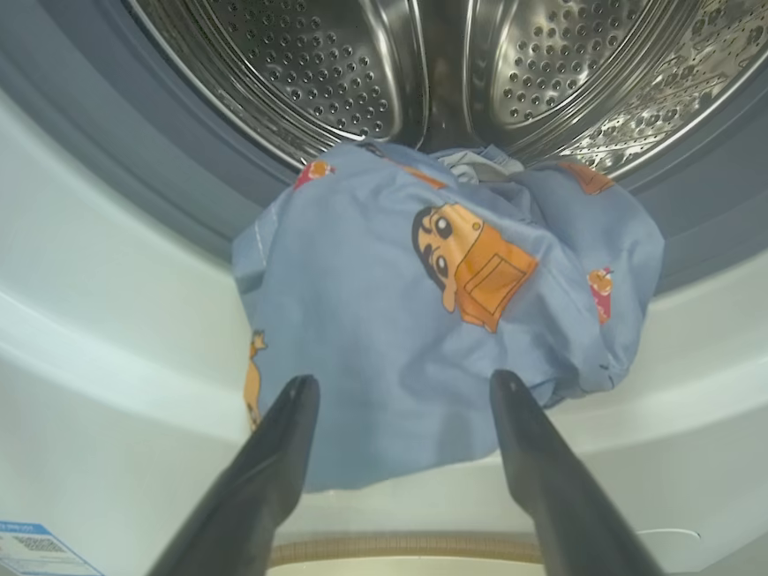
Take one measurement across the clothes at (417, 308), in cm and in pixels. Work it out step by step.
Physical size ≈ 14.3 cm
Opposite edges: (249, 323), (655, 289)
Size in the image = √((655 − 249)² + (323 − 289)²) = 407 px
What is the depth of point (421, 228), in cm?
14.0
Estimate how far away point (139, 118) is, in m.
0.157
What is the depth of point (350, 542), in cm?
26.9
